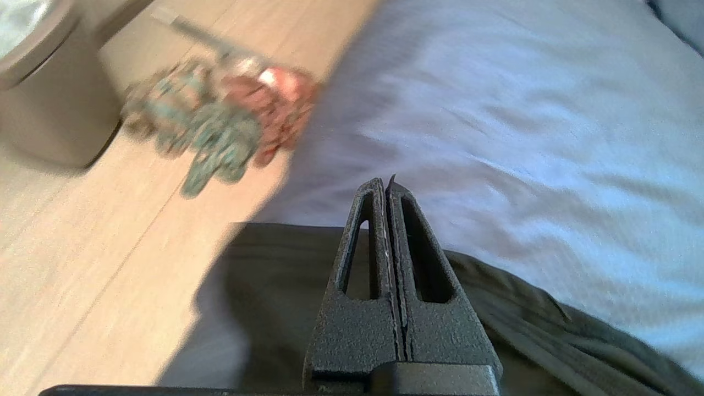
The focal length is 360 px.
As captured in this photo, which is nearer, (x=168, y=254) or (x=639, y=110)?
(x=639, y=110)

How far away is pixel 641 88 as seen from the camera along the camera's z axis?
1.207 feet

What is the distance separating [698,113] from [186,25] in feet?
3.829

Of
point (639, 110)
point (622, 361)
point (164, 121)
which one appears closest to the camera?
point (622, 361)

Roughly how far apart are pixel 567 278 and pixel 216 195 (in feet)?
2.504

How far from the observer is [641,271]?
0.272 meters

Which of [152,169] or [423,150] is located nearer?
[423,150]

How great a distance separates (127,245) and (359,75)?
66.8 centimetres

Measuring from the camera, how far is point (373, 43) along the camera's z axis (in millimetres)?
359

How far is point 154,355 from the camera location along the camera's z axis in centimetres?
67.5

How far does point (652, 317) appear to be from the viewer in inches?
10.17

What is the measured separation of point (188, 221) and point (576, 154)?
758mm

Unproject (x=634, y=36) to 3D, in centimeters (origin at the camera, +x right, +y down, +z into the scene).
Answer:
(32.6, -19.1, 40.1)

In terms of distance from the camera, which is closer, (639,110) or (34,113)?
(639,110)

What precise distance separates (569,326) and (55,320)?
2.728ft

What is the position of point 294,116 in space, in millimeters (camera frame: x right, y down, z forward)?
(-147, -227, 932)

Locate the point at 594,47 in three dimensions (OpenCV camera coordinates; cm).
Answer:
(26.0, -16.7, 37.4)

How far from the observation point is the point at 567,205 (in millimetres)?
281

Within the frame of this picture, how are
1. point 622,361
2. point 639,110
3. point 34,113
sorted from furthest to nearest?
point 34,113, point 639,110, point 622,361

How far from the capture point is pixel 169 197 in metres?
0.819

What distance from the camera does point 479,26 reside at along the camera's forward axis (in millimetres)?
346

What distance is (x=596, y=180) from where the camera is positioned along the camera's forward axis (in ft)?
0.991

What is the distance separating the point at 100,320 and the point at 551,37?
856 mm
